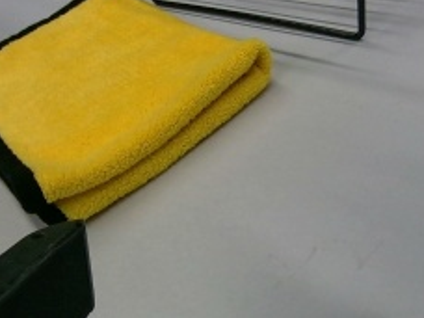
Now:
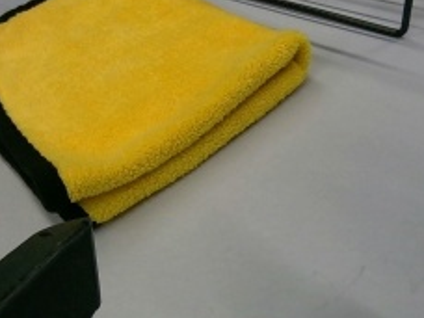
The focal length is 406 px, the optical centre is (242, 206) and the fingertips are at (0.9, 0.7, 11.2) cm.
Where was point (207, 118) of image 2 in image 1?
[173, 122]
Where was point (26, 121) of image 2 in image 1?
[13, 136]
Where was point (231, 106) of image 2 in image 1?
[196, 111]
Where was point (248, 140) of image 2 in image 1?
[215, 141]
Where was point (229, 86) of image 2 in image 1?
[193, 92]
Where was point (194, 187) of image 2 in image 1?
[164, 186]
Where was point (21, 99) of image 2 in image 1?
[10, 117]
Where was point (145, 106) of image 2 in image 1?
[120, 116]
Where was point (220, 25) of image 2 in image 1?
[191, 39]
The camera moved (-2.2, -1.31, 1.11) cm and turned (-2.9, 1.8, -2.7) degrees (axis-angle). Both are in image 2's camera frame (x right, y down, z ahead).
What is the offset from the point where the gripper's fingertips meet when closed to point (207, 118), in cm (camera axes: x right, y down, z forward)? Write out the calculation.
In image 1: (173, 122)
Lens distortion: small
Corrected for the turn = (173, 122) rotated by (2.9, -1.8, 2.7) degrees = (163, 96)
Disparity in x = 163 - 207 = -44 px
Pixels from centre = 163 - 242 = -79 px
Depth = (focal length · move right - pixels from centre · move ahead) / disparity = (406 · (-2.2) - (-79) · 1.11) / (-44) = (-893.2 - (-87.69)) / (-44) = -805.51 / (-44) = 18.3 cm
Right of the camera = (x - centre x) · depth / focal length = (207 - 242) · 18.3 / 406 = -1.6 cm
Down from the camera = (y - centre y) · depth / focal length = (118 - 206) · 18.3 / 406 = -4.0 cm
Offset = (right, down, depth) - fingertips = (-1.6, -4.0, 18.3) - (0.9, 0.7, 11.2) = (-2.5, -4.7, 7.1) cm
Between the fingers? no
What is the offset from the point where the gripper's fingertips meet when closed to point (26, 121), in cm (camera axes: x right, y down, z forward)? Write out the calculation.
In image 1: (13, 136)
Lens distortion: small
Corrected for the turn = (13, 136) rotated by (2.9, -1.8, 2.7) degrees = (-3, 102)
Disparity in x = -3 - 26 = -29 px
Pixels from centre = -3 - 242 = -245 px
Depth = (focal length · move right - pixels from centre · move ahead) / disparity = (406 · (-2.2) - (-245) · 1.11) / (-29) = (-893.2 - (-271.95)) / (-29) = -621.25 / (-29) = 21.4 cm
Right of the camera = (x - centre x) · depth / focal length = (26 - 242) · 21.4 / 406 = -11.4 cm
Down from the camera = (y - centre y) · depth / focal length = (121 - 206) · 21.4 / 406 = -4.5 cm
Offset = (right, down, depth) - fingertips = (-11.4, -4.5, 21.4) - (0.9, 0.7, 11.2) = (-12.3, -5.2, 10.2) cm
Between the fingers? no
